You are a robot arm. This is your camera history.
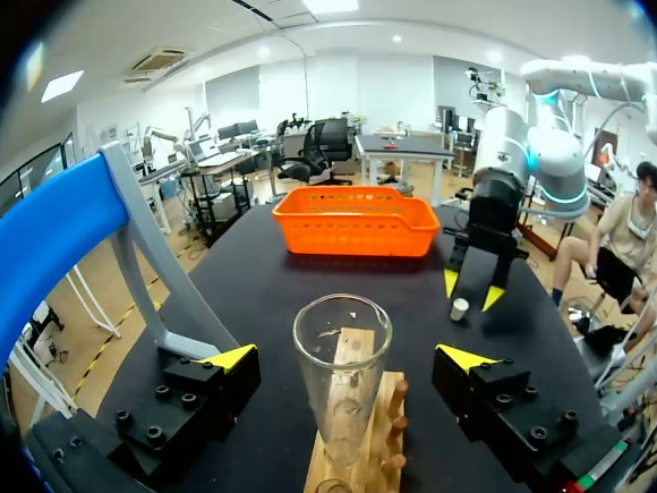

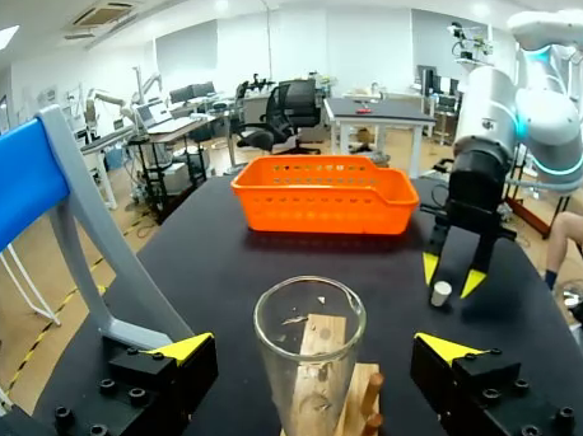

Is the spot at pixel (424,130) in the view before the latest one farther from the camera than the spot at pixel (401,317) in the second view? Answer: Yes
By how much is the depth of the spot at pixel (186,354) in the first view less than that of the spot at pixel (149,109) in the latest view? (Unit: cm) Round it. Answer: 161 cm
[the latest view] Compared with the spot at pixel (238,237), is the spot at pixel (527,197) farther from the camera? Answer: Yes
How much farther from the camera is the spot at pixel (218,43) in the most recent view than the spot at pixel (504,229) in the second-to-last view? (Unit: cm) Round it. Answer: 424 cm
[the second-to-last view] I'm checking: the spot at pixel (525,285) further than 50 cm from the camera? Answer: No
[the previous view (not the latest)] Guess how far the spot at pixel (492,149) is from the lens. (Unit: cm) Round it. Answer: 29 cm
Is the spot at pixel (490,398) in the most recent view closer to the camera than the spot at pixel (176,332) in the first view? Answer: Yes
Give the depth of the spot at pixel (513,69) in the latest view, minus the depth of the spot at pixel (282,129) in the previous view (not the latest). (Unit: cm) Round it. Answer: 107 cm
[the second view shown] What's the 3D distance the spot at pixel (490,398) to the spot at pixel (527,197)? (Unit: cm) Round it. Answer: 326 cm
